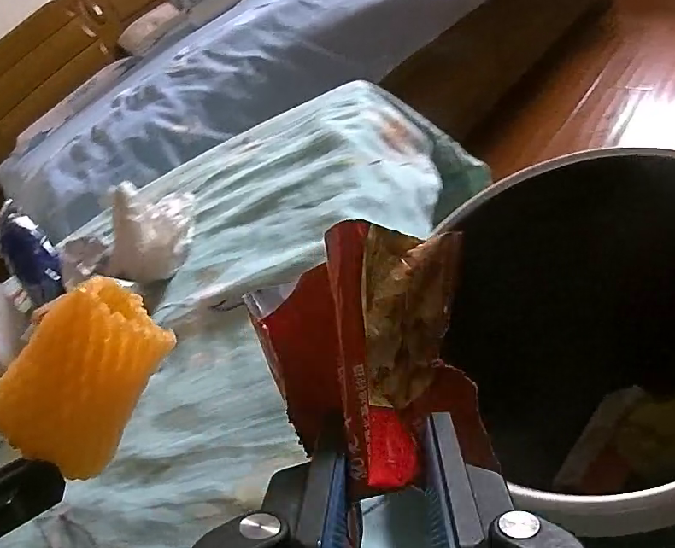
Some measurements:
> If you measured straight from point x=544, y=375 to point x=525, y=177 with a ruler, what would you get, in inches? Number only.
4.9
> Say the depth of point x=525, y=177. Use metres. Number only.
0.278
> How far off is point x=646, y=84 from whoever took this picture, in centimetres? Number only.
109.7
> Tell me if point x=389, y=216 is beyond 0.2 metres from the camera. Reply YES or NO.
YES.
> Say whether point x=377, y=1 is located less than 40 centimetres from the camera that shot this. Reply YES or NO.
NO.
